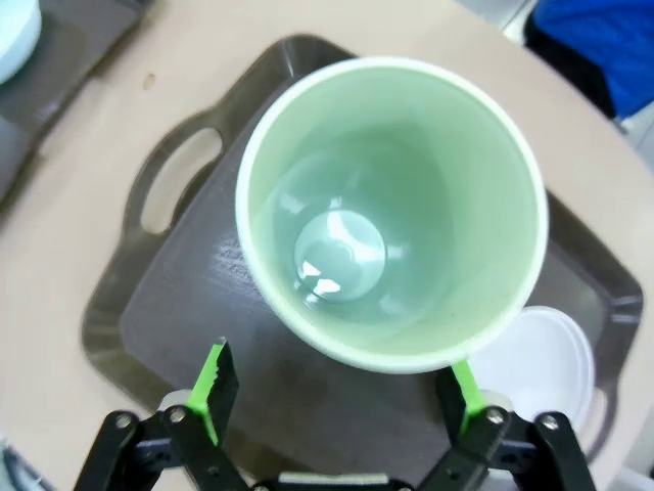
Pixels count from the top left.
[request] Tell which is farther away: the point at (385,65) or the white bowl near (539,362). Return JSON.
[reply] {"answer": "white bowl near (539,362)"}
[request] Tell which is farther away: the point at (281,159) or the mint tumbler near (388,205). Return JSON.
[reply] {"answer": "mint tumbler near (388,205)"}
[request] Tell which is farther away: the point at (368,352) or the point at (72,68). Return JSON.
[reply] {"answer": "point at (72,68)"}
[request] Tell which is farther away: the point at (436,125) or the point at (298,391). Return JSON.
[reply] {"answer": "point at (298,391)"}
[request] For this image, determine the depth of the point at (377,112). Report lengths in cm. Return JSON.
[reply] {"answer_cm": 12.2}
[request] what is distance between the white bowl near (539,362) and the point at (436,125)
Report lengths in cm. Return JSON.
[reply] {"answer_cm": 21.6}
